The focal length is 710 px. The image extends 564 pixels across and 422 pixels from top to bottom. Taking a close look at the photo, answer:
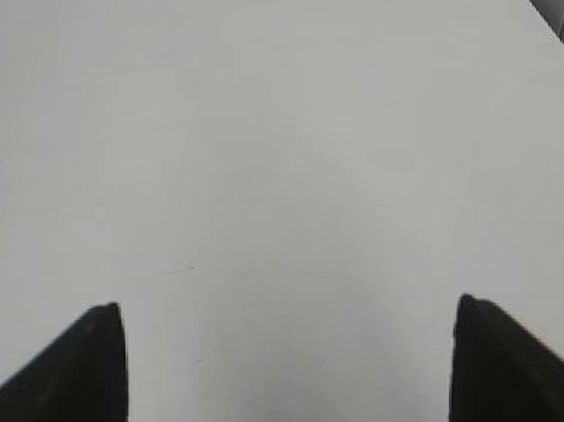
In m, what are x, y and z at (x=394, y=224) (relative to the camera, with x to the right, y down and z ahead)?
(0.061, 0.008, 0.390)

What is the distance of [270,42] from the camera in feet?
1.567

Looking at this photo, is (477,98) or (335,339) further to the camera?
(477,98)

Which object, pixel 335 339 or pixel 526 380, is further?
pixel 335 339

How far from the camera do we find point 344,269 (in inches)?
14.81

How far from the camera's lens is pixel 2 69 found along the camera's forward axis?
481 millimetres

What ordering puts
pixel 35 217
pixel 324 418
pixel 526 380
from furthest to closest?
pixel 35 217 > pixel 324 418 > pixel 526 380

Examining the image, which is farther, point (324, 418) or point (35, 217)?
point (35, 217)

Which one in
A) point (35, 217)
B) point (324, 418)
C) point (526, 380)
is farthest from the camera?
point (35, 217)

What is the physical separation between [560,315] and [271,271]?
0.146m

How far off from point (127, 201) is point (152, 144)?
43 mm

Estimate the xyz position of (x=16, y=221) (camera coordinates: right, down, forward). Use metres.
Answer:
(-0.150, 0.006, 0.409)

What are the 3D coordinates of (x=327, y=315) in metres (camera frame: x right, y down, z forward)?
(0.023, 0.053, 0.362)

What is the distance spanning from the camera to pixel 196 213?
40.4 centimetres

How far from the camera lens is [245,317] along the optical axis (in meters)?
0.365

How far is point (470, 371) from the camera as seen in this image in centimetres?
10.9

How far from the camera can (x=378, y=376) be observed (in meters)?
0.342

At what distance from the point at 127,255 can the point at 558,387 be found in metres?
0.324

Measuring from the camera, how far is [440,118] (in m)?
0.430

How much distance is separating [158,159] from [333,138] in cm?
10.5

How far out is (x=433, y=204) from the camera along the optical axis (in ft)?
1.298

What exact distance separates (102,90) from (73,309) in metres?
0.156

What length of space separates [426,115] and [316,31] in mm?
103
